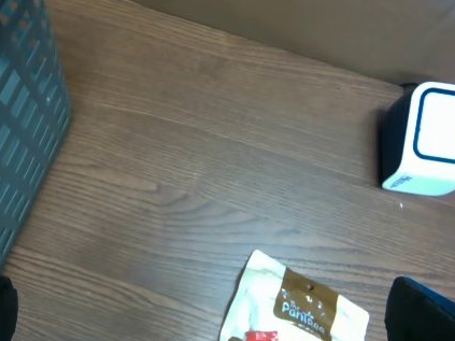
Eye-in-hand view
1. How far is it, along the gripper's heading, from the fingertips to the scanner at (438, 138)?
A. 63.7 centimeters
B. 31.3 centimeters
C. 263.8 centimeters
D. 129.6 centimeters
B
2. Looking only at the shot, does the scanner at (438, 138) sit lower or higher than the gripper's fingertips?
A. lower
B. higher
B
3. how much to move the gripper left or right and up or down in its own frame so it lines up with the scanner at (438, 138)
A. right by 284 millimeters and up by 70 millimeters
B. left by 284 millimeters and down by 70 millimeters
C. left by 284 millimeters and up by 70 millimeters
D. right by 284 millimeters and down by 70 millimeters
D
